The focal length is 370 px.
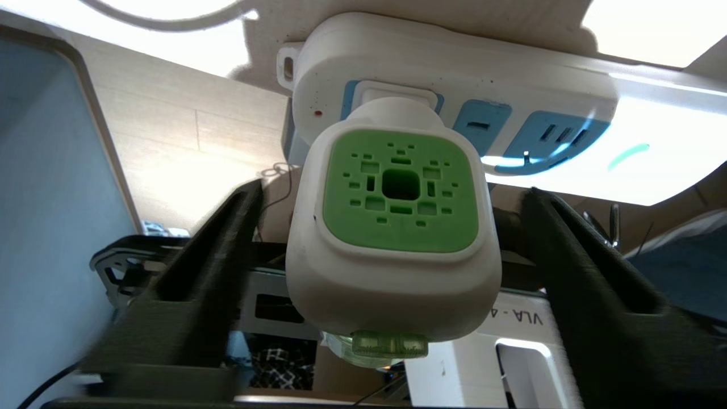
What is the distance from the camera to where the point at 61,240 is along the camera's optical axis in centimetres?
105.2

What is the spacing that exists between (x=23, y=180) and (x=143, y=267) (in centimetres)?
80.2

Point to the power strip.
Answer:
(512, 74)

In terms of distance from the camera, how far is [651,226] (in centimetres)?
103.6

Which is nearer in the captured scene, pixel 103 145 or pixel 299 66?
pixel 299 66

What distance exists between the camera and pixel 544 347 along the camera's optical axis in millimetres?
377

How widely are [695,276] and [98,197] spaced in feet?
5.66

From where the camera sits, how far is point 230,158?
123.5 cm

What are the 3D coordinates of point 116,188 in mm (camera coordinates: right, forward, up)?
(-881, 1304, 70)

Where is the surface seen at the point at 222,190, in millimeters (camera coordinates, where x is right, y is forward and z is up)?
(-535, 1392, 68)

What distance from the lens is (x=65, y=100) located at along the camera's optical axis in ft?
3.10

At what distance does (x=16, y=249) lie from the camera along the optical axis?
887 mm

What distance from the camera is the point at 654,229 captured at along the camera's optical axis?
3.371 ft

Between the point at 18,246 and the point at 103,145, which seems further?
the point at 103,145

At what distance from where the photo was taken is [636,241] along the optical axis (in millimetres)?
1052

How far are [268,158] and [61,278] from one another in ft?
2.31

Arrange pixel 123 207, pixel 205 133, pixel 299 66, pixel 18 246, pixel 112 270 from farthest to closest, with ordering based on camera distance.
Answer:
1. pixel 123 207
2. pixel 205 133
3. pixel 18 246
4. pixel 112 270
5. pixel 299 66

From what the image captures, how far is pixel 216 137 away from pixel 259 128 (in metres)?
0.15
